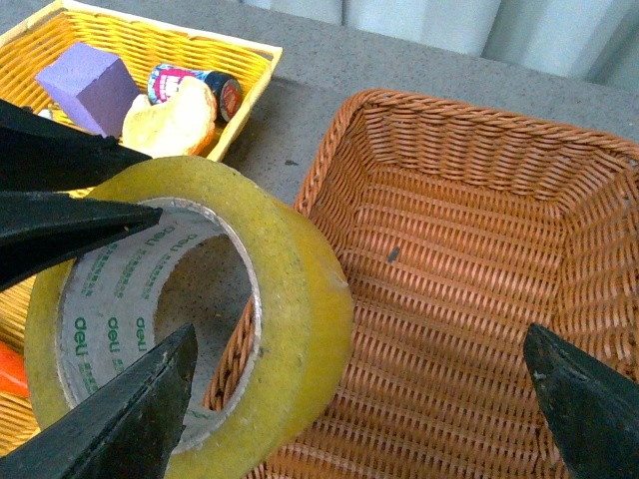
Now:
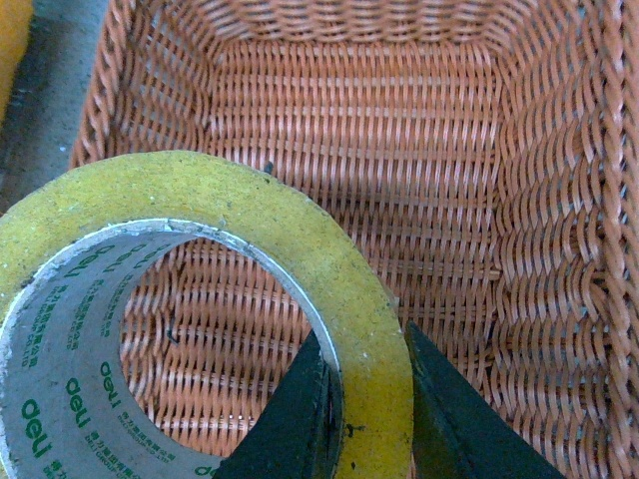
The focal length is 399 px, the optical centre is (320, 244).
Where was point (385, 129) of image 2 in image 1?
[482, 244]
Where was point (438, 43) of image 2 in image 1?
[525, 196]
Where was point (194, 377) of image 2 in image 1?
hidden
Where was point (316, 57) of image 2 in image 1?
[439, 186]
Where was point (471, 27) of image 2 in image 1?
[549, 192]
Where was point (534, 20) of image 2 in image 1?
[594, 198]
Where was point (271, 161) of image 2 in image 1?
[398, 246]
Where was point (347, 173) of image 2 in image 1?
[451, 267]
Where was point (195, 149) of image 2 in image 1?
[347, 226]
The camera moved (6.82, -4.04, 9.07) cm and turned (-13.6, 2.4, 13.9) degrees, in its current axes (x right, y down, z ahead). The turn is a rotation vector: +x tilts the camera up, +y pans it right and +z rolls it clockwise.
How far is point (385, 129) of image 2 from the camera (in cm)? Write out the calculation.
In image 1: (482, 244)
Lens distortion: small
Without the rotation = (482, 244) rotated by (13.6, -2.4, -13.9) degrees = (453, 111)
Shift in x = 453 - 385 = 68 px
Pixels from centre = 453 - 320 = 133 px
Depth = (focal length * move right - pixels from centre * move ahead) / shift = (399 * 6.82 - 133 * 9.07) / 68 = (2721.18 - 1206.31) / 68 = 1514.87 / 68 = 22.3 cm
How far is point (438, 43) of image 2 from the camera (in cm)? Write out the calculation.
In image 1: (525, 196)
Lens distortion: small
Without the rotation = (525, 196) rotated by (13.6, -2.4, -13.9) degrees = (488, 48)
Shift in x = 488 - 438 = 50 px
Pixels from centre = 488 - 320 = 168 px
Depth = (focal length * move right - pixels from centre * move ahead) / shift = (399 * 6.82 - 168 * 9.07) / 50 = (2721.18 - 1523.76) / 50 = 1197.42 / 50 = 23.9 cm
